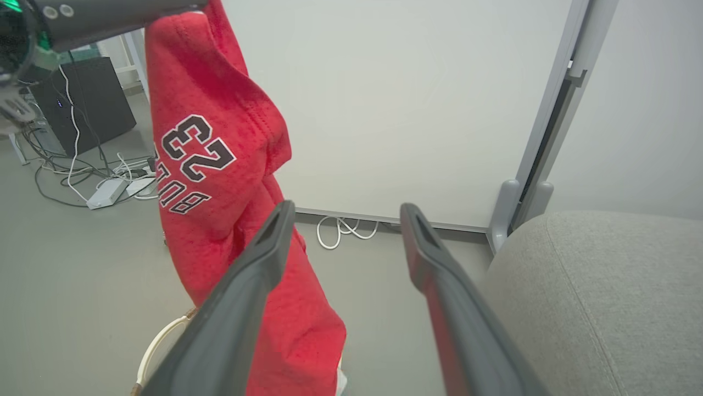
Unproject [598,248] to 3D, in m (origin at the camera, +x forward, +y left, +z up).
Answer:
(0.321, -0.311, -0.065)

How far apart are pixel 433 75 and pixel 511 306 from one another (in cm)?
46.9

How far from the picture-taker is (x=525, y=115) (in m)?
0.59

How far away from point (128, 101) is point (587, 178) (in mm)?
2881

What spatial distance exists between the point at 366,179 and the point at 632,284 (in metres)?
0.57

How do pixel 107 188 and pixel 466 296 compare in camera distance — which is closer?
pixel 466 296

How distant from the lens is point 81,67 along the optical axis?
52.08 inches

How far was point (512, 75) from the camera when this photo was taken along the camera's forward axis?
21.54 inches

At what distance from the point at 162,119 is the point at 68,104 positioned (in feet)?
5.89

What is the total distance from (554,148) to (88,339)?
118.2cm

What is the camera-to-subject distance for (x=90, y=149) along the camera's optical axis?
143.8cm

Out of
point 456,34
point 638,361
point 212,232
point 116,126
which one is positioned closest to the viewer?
point 212,232

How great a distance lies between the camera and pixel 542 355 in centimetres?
28.2

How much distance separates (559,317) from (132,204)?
1.33 m

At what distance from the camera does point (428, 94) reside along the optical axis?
0.60 meters

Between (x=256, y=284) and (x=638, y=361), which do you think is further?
(x=638, y=361)

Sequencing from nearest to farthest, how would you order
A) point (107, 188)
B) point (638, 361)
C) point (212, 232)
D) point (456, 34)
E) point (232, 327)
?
point (232, 327) < point (212, 232) < point (638, 361) < point (456, 34) < point (107, 188)

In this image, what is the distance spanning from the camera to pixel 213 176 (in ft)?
0.51

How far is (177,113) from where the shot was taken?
0.14 meters

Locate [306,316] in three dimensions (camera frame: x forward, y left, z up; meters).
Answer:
(0.218, 0.035, -0.098)

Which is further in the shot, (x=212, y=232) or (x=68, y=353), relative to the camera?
(x=68, y=353)

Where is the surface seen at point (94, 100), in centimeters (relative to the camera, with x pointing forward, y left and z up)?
(142.8, 142.3, 53.9)

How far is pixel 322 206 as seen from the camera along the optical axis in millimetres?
851
